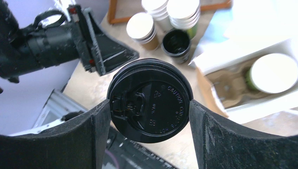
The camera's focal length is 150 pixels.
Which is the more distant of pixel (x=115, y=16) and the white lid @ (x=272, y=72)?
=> Pixel (x=115, y=16)
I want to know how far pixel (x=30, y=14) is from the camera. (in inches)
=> Around 20.4 in
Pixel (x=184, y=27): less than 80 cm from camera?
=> Yes
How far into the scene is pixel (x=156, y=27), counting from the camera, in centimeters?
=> Around 58.0 cm
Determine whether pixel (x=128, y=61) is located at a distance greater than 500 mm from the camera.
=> No
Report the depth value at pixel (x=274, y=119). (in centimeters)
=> Around 43.1 cm
